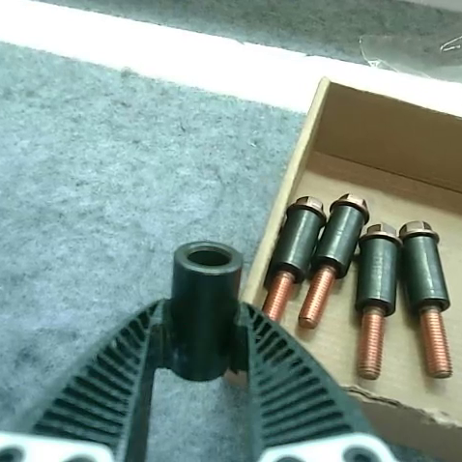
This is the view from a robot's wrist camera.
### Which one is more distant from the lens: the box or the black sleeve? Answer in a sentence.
It's the box.

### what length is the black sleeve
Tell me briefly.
3.9 cm.

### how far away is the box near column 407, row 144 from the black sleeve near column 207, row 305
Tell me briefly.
~18.0 cm

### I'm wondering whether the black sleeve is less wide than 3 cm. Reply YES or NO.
YES

